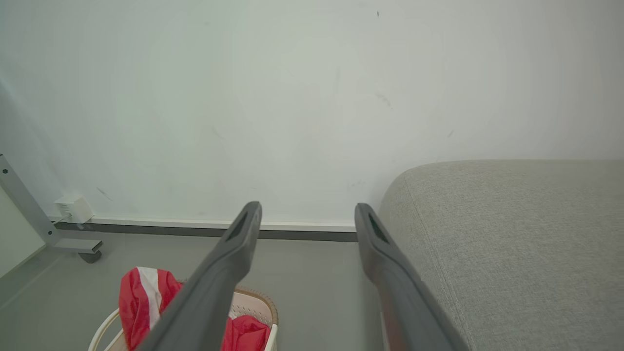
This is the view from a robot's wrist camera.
**Question:** farther from camera: the surface at (470, 297) or the surface at (184, 214)?
**Answer:** The surface at (184, 214)

**Question:** Need depth of the surface at (497, 294) from the camera. Measure in inches.
**Answer:** Approximately 8 inches

**Question:** Depth-wise, which is further back, the surface at (107, 191) or the clothing @ (141, 298)?
**Answer:** The surface at (107, 191)

**Question:** i need the depth for the surface at (558, 199)
Measure in inches.
**Answer:** Approximately 11 inches

**Question:** Check which of the surface at (125, 204) and the surface at (347, 50) is farther from the camera.
**Answer:** The surface at (125, 204)

**Question:** How far off is the surface at (184, 214) from the clothing @ (141, 298) (inches)?
**Answer:** Approximately 16 inches

